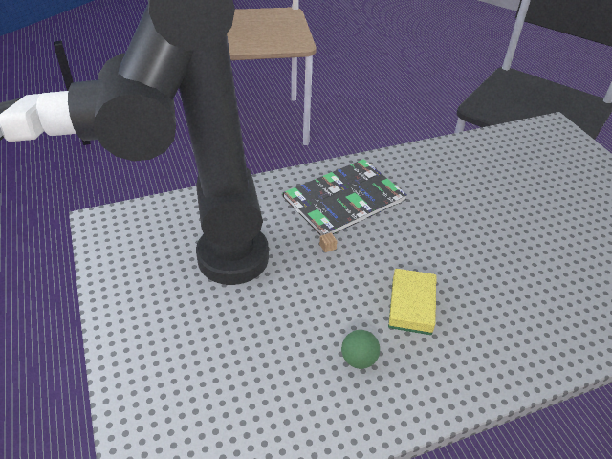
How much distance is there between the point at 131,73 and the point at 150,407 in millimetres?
449

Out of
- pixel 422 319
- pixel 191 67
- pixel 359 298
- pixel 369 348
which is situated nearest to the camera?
pixel 191 67

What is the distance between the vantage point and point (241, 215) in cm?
85.4

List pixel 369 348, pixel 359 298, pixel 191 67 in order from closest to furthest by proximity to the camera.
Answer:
1. pixel 191 67
2. pixel 369 348
3. pixel 359 298

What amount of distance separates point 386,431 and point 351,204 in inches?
17.89

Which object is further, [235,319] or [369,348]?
[235,319]

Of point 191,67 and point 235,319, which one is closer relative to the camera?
point 191,67

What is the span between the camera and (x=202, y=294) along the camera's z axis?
0.932m

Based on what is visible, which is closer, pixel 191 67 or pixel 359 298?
pixel 191 67

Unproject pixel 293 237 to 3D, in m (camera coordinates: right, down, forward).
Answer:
(-0.024, 0.015, 1.034)

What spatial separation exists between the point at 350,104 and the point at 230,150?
210.1 cm

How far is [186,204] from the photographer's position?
1.090m

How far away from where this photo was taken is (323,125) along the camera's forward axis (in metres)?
2.662

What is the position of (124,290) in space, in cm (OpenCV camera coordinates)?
(-30.0, 10.1, 93.3)

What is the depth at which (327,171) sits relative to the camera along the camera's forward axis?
117.7cm

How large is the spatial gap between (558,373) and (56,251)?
174.6 cm

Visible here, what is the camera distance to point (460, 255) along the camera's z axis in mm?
1014

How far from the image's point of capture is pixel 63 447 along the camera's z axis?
1519 mm

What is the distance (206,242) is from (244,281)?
0.321 ft

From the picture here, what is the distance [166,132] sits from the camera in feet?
2.242

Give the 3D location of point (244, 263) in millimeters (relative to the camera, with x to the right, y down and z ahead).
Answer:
(-103, 56, 937)

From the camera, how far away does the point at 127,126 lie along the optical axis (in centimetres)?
66.7

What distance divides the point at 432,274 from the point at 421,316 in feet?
0.301
